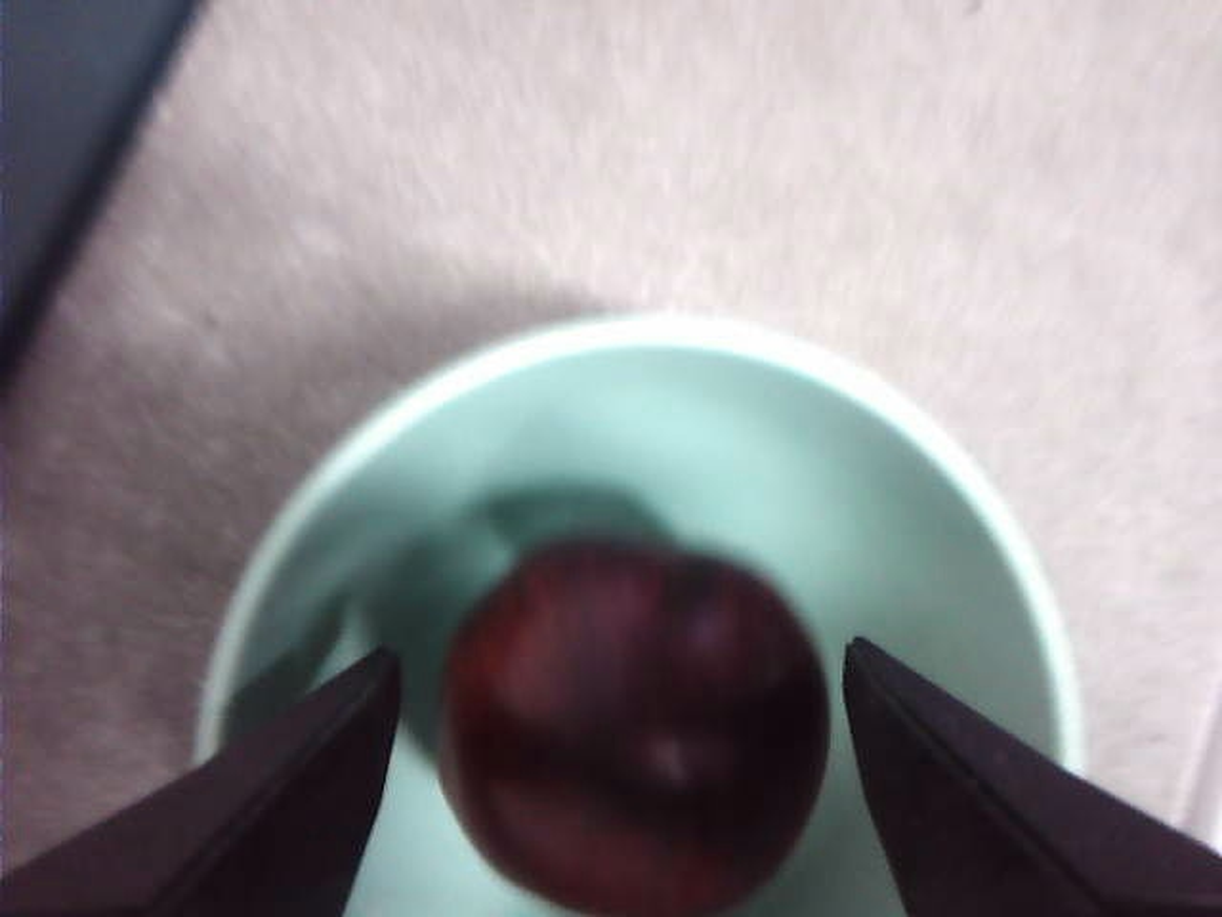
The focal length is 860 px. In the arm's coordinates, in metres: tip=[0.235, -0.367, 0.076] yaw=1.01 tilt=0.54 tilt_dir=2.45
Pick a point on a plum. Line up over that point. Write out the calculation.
Plum: at (640, 717)
Where the gripper would land: (632, 668)
Error right in the picture: about 0.001 m
Error up in the picture: about -0.007 m
Picture right, in the arm's axes = (cos(yaw), sin(yaw)) = (cos(1.01), sin(1.01)) = (0.532, 0.847)
Picture up, in the arm's axes = (-sin(yaw), cos(yaw)) = (-0.847, 0.532)
Move = error right * picture right + error up * picture up = 0.001 * (0.532, 0.847) + (-0.007) * (-0.847, 0.532) = (0.006, -0.003) m
Target = tip + move = (0.235, -0.367) + (0.006, -0.003) = (0.241, -0.370) m
Length of the move = sqrt(0.006^2 + (-0.003)^2) = 0.007 m
Lined up to begin with (within 0.02 m)? 0.007 < 0.02, so yes
